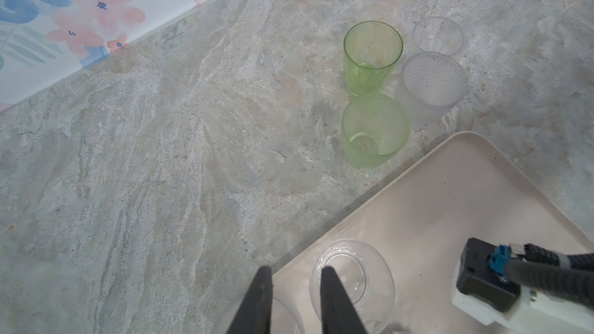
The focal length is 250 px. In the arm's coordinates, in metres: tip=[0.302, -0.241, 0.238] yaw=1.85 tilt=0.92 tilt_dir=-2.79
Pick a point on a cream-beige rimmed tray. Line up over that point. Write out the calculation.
Cream-beige rimmed tray: pixel (465, 193)
Going straight down, the gripper lands at: (313, 269)
Offset right in the image ≈ 0.193 m
Offset up in the image ≈ 0.078 m
Image right, in the arm's axes = (cos(yaw), sin(yaw)) = (cos(1.85), sin(1.85)) = (-0.276, 0.961)
Image up, in the arm's axes = (-sin(yaw), cos(yaw)) = (-0.961, -0.276)
Move = offset right × image right + offset up × image up = 0.193 × (-0.276, 0.961) + 0.078 × (-0.961, -0.276) = (-0.128, 0.164) m
Goal = tip + move = (0.302, -0.241) + (-0.128, 0.164) = (0.174, -0.077) m
Distance to move = √((-0.128)² + 0.164²) = 0.208 m
Lined up before the move (within 0.02 m)? 0.208 ≥ 0.02, so no
